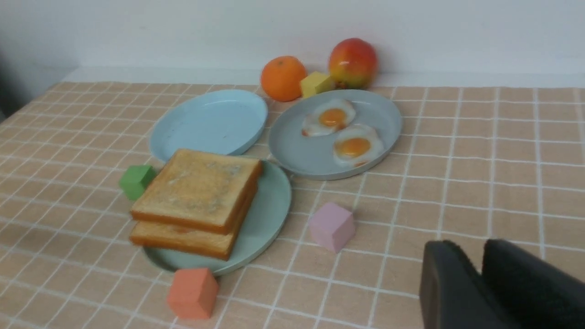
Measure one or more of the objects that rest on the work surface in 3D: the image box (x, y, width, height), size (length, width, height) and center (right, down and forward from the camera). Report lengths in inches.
- orange-red block: [167, 268, 51, 51]; [1.5, 1.5, 1.3]; [-3.8, 5.3, 16.6] in
- pink block: [309, 202, 46, 51]; [1.6, 1.4, 1.4]; [1.7, 2.8, 17.4] in

